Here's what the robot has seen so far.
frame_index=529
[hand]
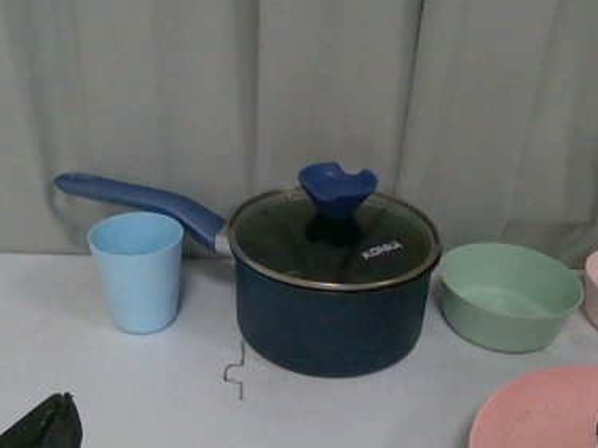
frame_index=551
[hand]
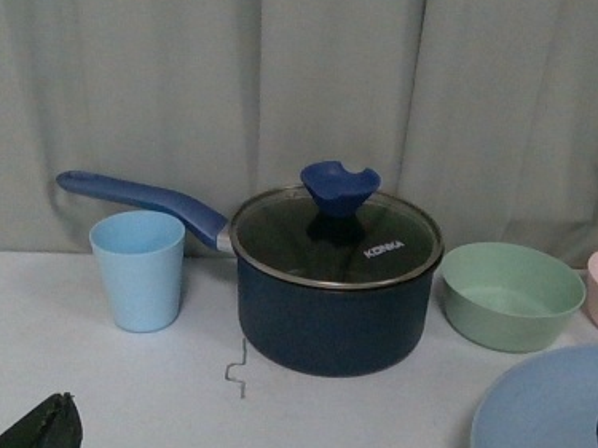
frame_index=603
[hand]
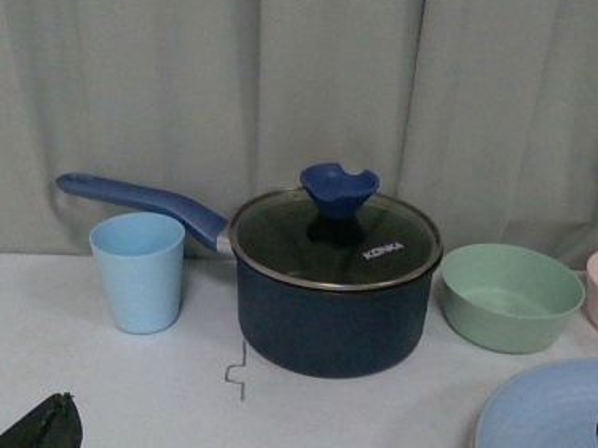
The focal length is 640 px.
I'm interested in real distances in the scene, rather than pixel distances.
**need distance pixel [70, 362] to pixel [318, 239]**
22.1 cm

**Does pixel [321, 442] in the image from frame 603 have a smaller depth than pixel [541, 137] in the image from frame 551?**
yes

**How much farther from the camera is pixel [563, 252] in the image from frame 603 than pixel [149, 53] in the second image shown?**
12.8 cm

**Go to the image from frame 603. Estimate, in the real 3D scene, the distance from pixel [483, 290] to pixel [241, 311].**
24.0 cm

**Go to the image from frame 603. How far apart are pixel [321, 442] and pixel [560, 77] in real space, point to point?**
36.0 cm

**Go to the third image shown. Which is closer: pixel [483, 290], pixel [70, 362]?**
pixel [70, 362]

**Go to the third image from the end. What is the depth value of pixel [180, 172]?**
57.4 cm

